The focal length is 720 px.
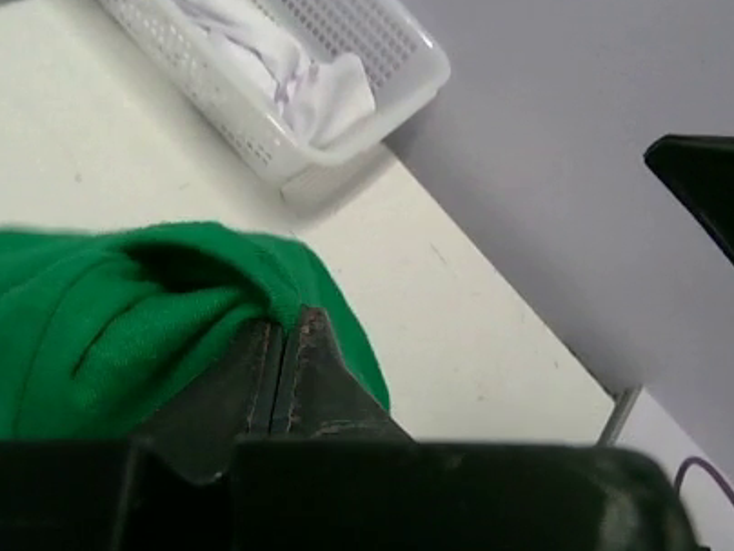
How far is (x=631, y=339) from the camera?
0.825 meters

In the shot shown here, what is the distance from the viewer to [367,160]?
0.778 metres

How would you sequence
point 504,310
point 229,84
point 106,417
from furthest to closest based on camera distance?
1. point 504,310
2. point 229,84
3. point 106,417

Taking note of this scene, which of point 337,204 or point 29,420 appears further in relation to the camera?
point 337,204

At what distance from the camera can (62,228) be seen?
555mm

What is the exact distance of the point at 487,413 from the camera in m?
0.708

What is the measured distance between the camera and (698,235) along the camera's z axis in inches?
28.55

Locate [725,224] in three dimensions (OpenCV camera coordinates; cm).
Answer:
(14.0, -2.0, 28.6)

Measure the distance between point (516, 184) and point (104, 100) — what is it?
44.3 centimetres

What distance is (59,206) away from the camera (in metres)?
0.560

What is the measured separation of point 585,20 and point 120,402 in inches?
25.38

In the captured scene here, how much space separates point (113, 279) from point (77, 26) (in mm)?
589

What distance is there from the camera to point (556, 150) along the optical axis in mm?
756

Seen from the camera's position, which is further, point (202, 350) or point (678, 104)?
point (678, 104)

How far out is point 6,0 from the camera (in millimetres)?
620

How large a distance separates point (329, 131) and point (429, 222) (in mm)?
161

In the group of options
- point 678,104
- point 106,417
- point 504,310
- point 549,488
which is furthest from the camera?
point 504,310

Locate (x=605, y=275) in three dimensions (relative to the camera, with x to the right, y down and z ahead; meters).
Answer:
(0.261, -0.001, 0.800)

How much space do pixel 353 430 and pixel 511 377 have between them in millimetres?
684

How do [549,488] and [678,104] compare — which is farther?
[678,104]

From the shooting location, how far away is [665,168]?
0.288 meters

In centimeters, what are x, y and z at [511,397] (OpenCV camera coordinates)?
(14.4, 12.2, 73.4)

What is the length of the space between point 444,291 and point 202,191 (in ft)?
0.887
